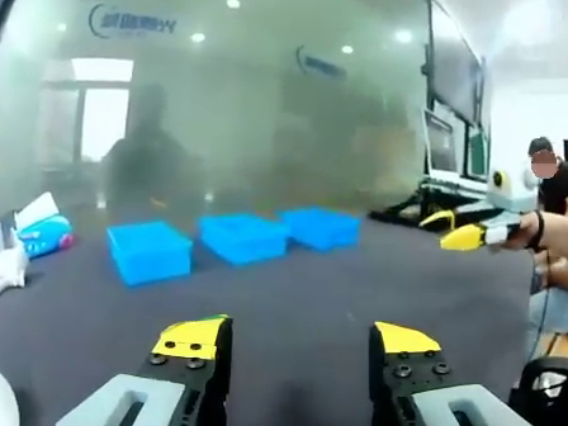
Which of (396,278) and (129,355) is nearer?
(129,355)

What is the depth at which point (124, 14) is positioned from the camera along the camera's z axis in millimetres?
439

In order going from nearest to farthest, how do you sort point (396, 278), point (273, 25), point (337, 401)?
point (337, 401) < point (396, 278) < point (273, 25)

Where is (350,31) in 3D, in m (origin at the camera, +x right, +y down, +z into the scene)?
(0.251, -0.727, 0.871)

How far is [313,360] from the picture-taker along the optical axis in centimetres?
22.3

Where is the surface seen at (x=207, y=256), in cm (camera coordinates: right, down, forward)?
(-14.5, 8.2, 48.8)

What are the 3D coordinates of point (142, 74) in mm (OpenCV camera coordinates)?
(-347, -330, 521)

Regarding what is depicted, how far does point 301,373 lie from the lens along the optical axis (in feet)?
0.67

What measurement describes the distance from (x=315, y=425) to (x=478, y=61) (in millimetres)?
1489

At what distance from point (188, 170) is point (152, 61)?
299mm

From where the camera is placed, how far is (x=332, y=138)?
0.92 metres

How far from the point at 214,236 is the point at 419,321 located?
0.38 meters

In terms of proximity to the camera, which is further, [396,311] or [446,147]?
[446,147]

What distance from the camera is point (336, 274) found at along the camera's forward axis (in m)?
0.43

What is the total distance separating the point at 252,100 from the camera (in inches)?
28.15

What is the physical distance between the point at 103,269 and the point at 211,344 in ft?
1.36

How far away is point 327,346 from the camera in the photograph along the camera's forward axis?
0.24 meters

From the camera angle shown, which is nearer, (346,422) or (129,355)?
(346,422)

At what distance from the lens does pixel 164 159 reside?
604mm

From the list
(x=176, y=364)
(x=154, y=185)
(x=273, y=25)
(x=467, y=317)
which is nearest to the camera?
(x=176, y=364)

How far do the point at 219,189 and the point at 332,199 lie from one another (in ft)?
1.43

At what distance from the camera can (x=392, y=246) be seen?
1.917 feet

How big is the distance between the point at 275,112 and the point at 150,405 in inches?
31.36
